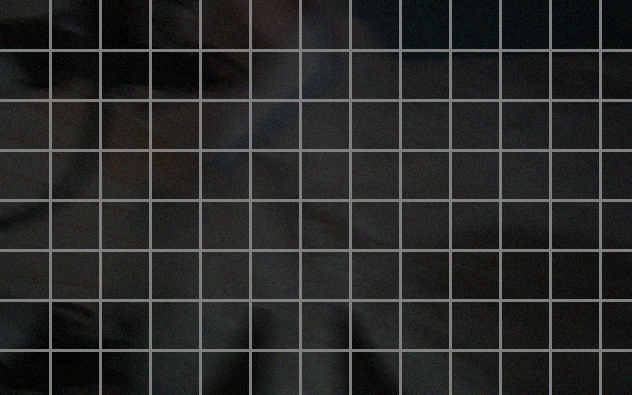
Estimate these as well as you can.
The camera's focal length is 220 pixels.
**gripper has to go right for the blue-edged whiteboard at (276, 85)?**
no

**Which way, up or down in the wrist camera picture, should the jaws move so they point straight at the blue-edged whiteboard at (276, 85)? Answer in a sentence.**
In the camera picture, the jaws need to travel toward the blue-edged whiteboard at (276, 85) by going up.

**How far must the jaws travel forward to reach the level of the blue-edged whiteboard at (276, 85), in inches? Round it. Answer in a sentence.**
The gripper's remaining advance to be level with the blue-edged whiteboard at (276, 85) is 15 in.

